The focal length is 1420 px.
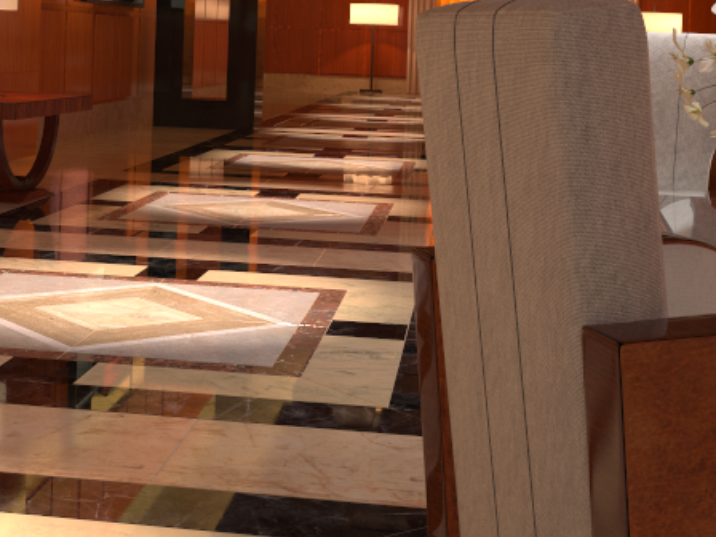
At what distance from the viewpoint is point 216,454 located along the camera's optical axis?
310 centimetres

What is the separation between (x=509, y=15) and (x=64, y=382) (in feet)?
7.05

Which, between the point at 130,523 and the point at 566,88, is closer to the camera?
the point at 566,88

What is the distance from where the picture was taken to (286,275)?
212 inches

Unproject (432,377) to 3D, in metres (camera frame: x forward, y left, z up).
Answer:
(2.30, -0.12, -0.17)

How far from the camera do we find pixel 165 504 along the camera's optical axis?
9.09 ft

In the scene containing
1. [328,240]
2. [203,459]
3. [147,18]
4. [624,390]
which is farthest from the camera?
[147,18]

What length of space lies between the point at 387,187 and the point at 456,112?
669 centimetres

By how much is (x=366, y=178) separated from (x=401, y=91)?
15.7m

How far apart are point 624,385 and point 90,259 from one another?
13.5 feet

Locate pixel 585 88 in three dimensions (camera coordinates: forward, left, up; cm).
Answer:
(168, -27, 21)

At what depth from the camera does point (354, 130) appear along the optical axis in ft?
46.0

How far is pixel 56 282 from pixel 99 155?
5.15m

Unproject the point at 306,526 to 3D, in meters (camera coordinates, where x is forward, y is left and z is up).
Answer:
(2.70, 0.10, -0.47)

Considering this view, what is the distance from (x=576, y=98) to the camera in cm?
169

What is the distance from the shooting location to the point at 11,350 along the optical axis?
13.0 feet

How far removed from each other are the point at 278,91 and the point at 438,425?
2094cm

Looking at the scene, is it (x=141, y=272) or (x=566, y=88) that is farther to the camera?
(x=141, y=272)

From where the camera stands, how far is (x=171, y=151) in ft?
35.2

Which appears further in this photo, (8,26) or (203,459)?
(8,26)

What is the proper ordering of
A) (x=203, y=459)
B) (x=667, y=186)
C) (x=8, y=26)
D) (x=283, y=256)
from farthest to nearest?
(x=8, y=26)
(x=283, y=256)
(x=667, y=186)
(x=203, y=459)

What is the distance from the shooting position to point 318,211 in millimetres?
7386

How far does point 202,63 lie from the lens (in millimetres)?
16521
